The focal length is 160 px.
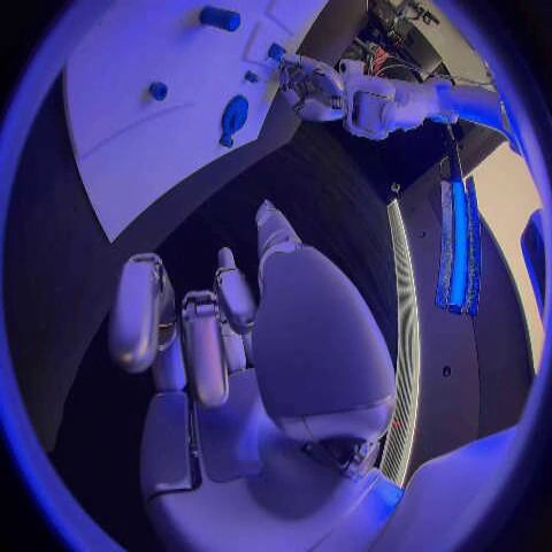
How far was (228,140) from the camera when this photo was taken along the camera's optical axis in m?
0.234

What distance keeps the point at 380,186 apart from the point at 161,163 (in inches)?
118.18

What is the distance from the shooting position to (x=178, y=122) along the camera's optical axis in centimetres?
13.3

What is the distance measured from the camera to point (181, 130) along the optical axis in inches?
5.73

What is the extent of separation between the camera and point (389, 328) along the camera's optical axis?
1180 millimetres

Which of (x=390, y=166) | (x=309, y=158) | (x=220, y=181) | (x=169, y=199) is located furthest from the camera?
(x=390, y=166)

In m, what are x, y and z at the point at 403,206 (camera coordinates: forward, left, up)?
(1.935, -2.183, 0.936)

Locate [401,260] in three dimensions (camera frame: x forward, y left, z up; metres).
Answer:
(1.538, -1.628, 0.163)

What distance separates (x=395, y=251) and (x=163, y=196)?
92.90 inches

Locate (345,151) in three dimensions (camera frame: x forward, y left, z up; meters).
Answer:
(2.054, -1.206, 1.639)

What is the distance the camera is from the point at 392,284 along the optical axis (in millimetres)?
1431

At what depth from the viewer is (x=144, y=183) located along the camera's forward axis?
14.4 centimetres

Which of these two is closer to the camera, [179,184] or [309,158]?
[179,184]

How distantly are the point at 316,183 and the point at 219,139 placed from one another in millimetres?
1253

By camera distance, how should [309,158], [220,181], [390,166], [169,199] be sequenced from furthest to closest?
[390,166] → [309,158] → [220,181] → [169,199]

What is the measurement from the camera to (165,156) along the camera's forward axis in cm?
15.0

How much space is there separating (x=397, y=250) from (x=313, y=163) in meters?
1.436

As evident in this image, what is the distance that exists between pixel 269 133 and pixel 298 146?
1207 millimetres

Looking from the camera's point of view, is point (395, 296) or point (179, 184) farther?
point (395, 296)

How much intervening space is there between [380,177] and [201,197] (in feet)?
9.554

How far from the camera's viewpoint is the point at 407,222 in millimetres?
1736

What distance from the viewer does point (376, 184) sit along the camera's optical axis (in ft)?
6.914

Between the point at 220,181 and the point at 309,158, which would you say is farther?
the point at 309,158
